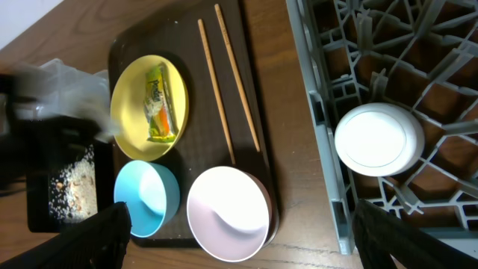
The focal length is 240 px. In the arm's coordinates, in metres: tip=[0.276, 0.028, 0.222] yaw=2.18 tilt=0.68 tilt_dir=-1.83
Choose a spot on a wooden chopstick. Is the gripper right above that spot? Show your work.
Wooden chopstick: at (255, 138)
Going straight down, the gripper lands at: (324, 174)
Gap right in the picture ≈ -0.091 m
Gap up in the picture ≈ 0.045 m
Picture right, in the arm's axes = (cos(yaw), sin(yaw)) = (cos(2.18), sin(2.18)) = (-0.572, 0.820)
Picture up, in the arm's axes = (-sin(yaw), cos(yaw)) = (-0.820, -0.572)
Move = gap right × picture right + gap up × picture up = -0.091 × (-0.572, 0.820) + 0.045 × (-0.820, -0.572) = (0.015, -0.100) m
Goal = tip + move = (0.276, 0.028) + (0.015, -0.100) = (0.291, -0.072) m
Distance to move = √(0.015² + (-0.100)²) = 0.101 m
Lined up (within 0.02 m)? 0.101 ≥ 0.02, so no
